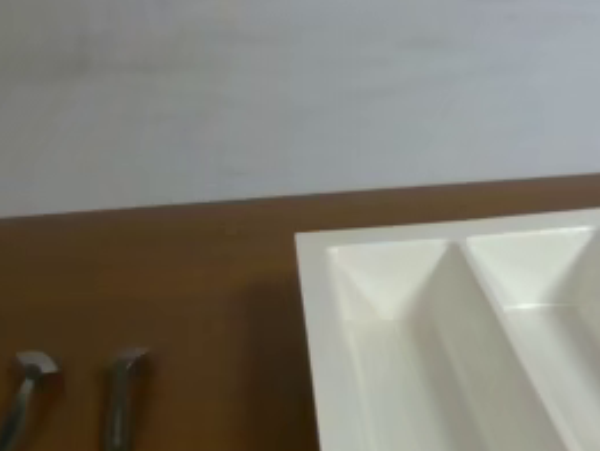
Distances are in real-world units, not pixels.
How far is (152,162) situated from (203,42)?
0.106m

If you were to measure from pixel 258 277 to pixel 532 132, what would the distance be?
0.269 m

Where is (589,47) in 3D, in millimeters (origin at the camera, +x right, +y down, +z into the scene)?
(222, -136, 604)

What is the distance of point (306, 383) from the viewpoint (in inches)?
15.89

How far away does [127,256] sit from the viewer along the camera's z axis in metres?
0.556

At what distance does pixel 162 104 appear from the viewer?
60.6 centimetres

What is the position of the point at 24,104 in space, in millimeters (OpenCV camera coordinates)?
(-223, -97, 600)

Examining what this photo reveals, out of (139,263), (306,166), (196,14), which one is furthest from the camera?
(306,166)

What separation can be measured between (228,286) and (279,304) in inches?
1.67

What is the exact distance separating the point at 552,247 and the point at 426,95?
0.694 feet

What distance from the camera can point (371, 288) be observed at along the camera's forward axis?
443mm

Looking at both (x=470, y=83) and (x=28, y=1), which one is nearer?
(x=28, y=1)

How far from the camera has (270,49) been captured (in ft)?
1.950

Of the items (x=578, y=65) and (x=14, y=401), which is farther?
(x=578, y=65)

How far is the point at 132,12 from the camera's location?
578 mm

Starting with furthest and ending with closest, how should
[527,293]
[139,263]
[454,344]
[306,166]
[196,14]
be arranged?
[306,166], [196,14], [139,263], [527,293], [454,344]

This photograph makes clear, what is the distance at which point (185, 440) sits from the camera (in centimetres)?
36.4

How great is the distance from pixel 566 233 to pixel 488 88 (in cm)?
20.7

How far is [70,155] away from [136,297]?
0.181m

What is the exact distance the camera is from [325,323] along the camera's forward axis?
36.2 centimetres

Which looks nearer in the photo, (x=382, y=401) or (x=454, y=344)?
(x=382, y=401)

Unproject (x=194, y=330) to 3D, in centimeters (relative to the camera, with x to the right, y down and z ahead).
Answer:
(-6.6, 6.5, 45.7)

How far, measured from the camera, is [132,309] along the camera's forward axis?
484mm
